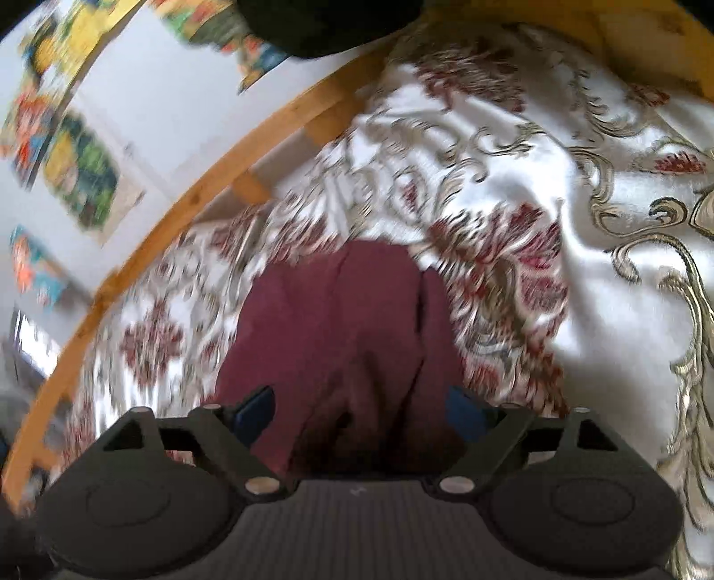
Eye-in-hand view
the point at [278, 120] depth estimate: 54.4 cm
the point at [174, 144] distance to camera: 60.7 cm
farthest of the point at [517, 348] and the point at [226, 162]: The point at [226, 162]
the point at [392, 96] z distance from camera: 39.6 cm
